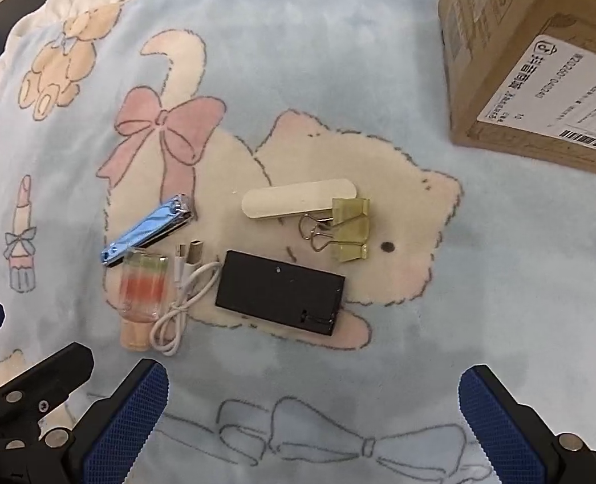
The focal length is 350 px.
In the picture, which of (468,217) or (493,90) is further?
(468,217)

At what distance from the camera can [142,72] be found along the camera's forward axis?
0.752ft

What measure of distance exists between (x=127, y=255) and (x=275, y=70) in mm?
155

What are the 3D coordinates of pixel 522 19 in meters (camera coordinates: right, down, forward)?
(0.070, -0.073, 0.078)

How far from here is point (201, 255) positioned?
0.205 meters

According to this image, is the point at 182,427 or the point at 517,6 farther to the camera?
the point at 182,427

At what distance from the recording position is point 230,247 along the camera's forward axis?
20.2 cm

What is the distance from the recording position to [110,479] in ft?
0.213

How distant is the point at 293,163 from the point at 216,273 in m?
0.078

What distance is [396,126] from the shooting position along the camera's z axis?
19.5cm

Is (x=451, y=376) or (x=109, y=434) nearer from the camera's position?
(x=109, y=434)

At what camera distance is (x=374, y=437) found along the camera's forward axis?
0.174 m

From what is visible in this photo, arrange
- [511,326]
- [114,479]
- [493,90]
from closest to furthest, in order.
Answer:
[114,479], [493,90], [511,326]

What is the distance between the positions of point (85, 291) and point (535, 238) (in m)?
0.296

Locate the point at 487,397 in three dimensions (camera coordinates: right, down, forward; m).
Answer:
(0.056, 0.045, 0.085)

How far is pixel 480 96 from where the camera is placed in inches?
5.23

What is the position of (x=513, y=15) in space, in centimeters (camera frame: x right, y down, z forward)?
(7.1, -7.8, 8.3)

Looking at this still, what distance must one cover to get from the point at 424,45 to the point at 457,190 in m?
0.104

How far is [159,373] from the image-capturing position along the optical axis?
0.103 meters

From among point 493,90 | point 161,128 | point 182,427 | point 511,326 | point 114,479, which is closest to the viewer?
point 114,479

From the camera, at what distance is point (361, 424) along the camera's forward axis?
0.578 ft

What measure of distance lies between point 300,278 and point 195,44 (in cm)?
19.0

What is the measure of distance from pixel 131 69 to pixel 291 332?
0.232 metres
